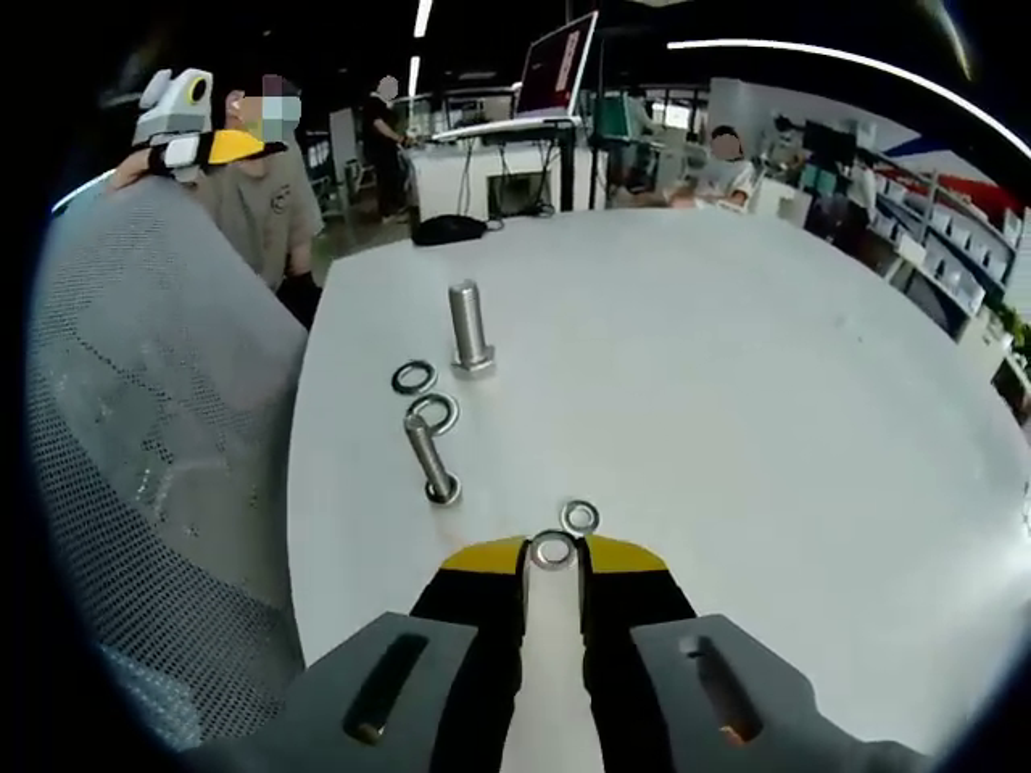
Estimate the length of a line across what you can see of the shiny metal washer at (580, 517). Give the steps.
Physical size ≈ 2.1 cm
Edges: (559, 517), (600, 517)
Apparent size = 600 - 559 = 41 px
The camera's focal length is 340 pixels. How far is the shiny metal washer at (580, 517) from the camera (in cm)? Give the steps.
Distance = focal length · physical size / apparent size = 340 · 2.1 / 41 = 17.4 cm
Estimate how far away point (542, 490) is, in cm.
17.8
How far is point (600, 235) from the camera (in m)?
0.468
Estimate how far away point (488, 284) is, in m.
0.349
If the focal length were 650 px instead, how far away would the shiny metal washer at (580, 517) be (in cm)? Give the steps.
Distance = focal length · physical size / apparent size = 650 · 2.1 / 41 = 33.3 cm
